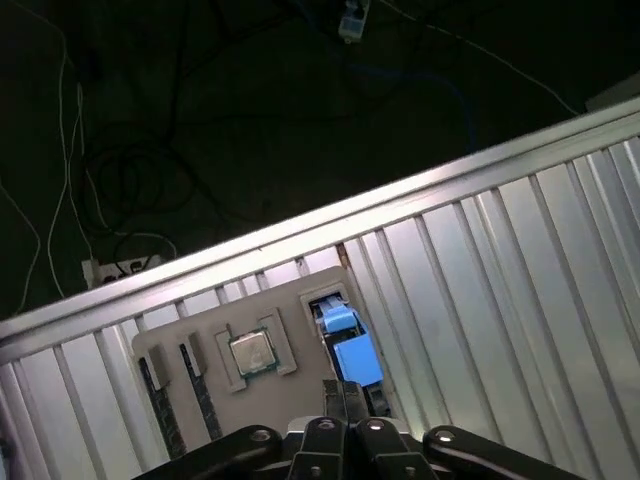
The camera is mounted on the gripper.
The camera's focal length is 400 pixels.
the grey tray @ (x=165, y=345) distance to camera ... 356 mm.
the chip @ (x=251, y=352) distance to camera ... 348 mm.
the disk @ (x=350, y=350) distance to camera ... 213 mm.
